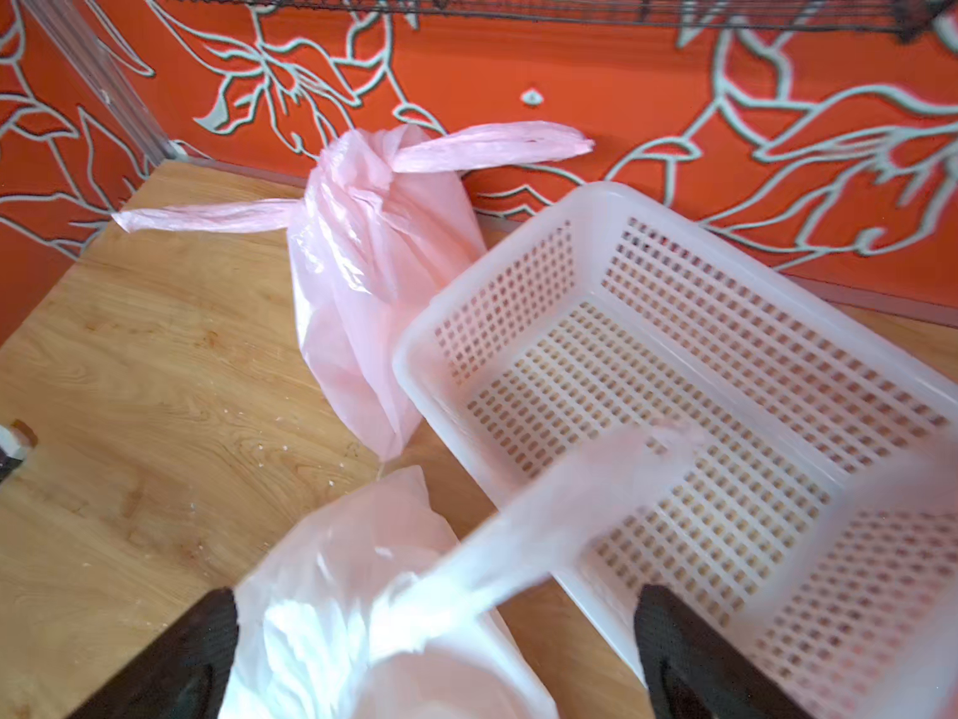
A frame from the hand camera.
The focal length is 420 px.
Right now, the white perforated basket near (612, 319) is 400 mm from the gripper tips.
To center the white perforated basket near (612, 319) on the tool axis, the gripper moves 177 mm to the right and 65 mm down.
